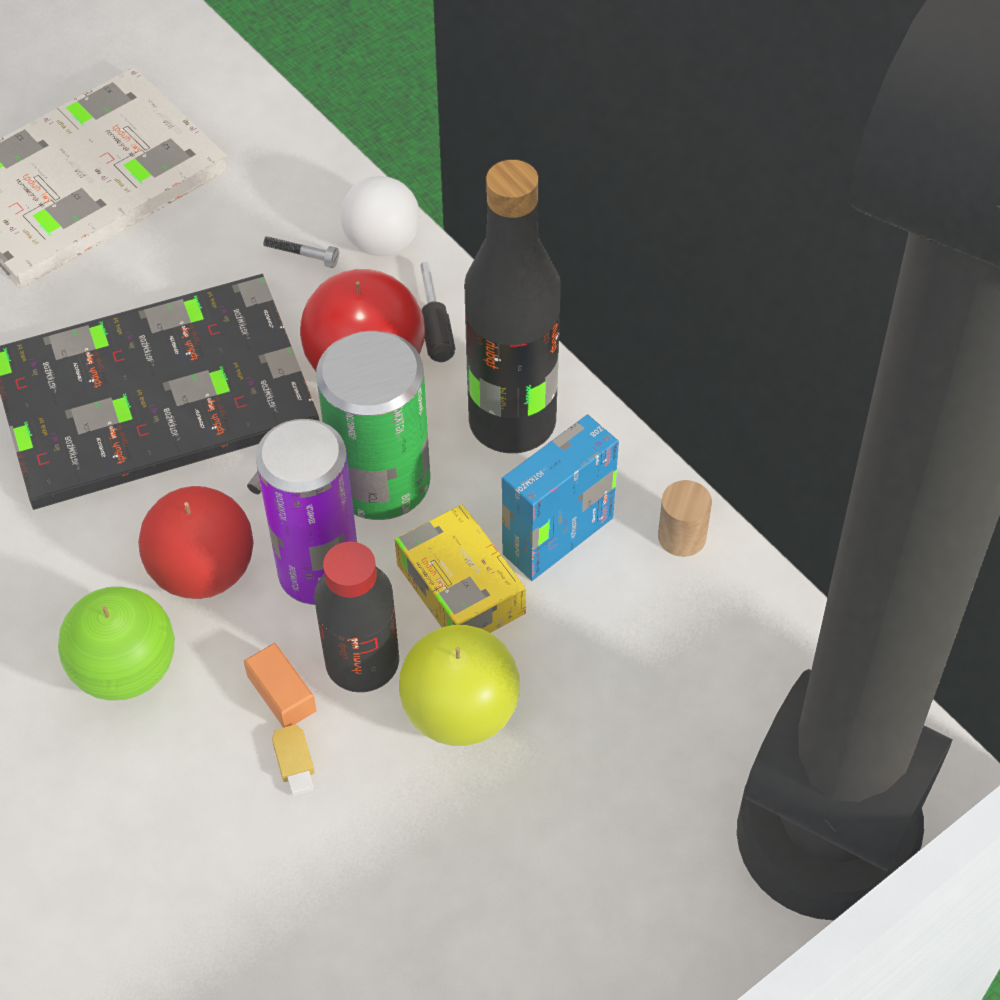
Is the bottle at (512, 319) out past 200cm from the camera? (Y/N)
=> N.
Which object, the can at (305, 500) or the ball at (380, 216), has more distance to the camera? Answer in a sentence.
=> The more distant is the ball.
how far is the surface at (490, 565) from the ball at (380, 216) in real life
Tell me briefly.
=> Around 29.1cm.
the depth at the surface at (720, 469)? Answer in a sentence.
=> It's 204.2cm away.
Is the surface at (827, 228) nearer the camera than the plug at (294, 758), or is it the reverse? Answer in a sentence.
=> I'd say the plug at (294, 758).
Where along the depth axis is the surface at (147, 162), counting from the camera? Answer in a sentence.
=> I'd estimate 141.0cm.
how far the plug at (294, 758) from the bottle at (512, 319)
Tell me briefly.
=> approx 29.7cm
